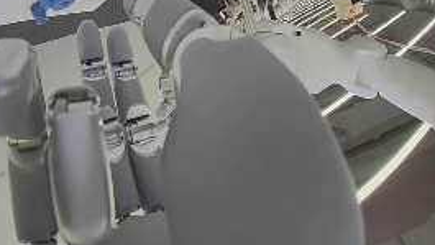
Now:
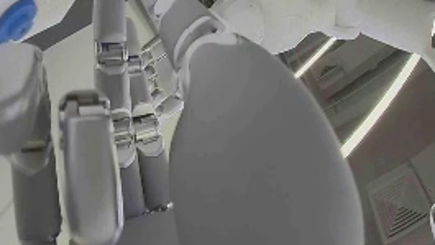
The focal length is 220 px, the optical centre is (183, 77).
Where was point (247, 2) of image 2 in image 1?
[282, 39]
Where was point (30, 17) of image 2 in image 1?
out of view
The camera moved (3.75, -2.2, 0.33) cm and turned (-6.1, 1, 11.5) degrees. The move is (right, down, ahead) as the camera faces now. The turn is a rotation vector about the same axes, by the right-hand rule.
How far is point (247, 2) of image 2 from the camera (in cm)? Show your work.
Match in image 1: (282, 39)
Lens distortion: too large to triangulate
Depth by eye ≈ 35.9 cm
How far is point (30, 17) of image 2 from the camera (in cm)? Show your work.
Match in image 1: out of view, so can't triangulate
Depth by eye ≈ 23.6 cm
